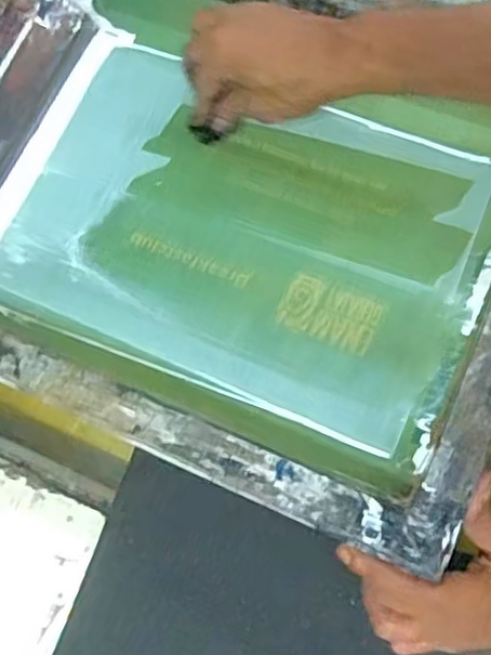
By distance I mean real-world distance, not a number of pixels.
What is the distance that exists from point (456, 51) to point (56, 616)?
44.8 cm

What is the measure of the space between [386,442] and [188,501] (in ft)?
0.503

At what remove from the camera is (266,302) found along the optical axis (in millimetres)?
475

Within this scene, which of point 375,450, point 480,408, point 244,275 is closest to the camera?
point 480,408

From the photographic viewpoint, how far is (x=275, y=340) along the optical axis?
1.536 ft

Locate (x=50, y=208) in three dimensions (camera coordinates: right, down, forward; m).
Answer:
(-0.142, -0.091, 0.530)

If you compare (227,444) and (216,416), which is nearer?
(227,444)

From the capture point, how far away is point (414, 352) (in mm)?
447

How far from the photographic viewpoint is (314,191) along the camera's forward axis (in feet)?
1.592

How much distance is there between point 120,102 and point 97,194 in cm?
7.8

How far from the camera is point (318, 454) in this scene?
445 millimetres

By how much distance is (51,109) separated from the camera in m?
0.544

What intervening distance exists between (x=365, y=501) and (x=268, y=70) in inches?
10.67

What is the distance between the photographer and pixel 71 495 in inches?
20.16

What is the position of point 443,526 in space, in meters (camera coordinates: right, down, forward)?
(0.112, 0.109, 0.385)

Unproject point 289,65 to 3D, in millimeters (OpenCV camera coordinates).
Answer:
(30, -168, 428)

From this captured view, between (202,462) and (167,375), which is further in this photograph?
(167,375)

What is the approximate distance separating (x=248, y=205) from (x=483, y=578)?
28.6 cm

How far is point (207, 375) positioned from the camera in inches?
18.59

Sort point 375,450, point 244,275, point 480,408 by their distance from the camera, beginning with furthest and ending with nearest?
point 244,275 → point 375,450 → point 480,408

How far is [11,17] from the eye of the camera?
50.3 centimetres

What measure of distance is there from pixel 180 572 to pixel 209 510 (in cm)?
4.3
